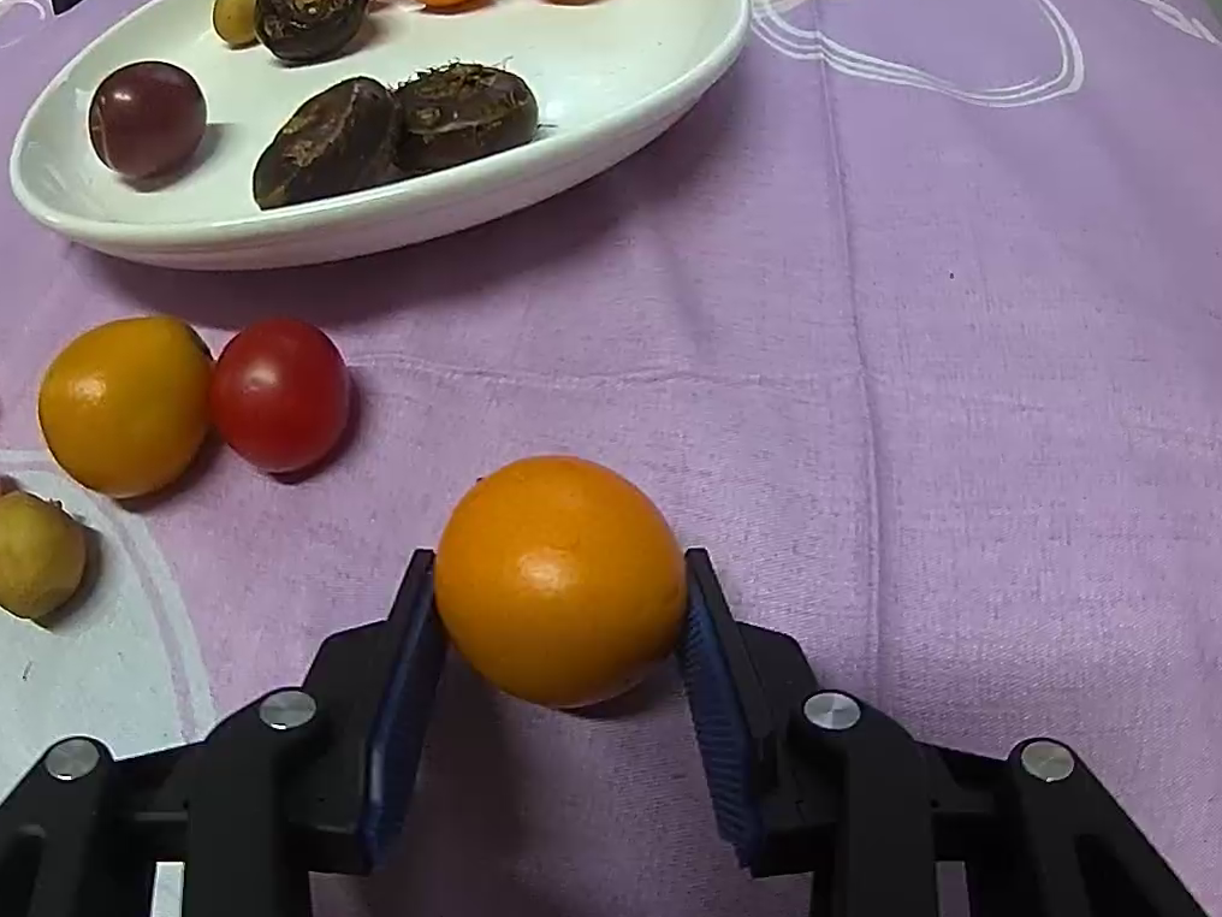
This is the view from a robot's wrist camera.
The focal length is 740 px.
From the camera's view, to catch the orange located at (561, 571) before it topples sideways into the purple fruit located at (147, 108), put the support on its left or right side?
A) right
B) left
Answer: B
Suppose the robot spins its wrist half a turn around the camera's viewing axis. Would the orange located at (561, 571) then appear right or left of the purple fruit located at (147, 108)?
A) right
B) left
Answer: B
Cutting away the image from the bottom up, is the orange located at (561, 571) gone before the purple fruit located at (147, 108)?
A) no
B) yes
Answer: B
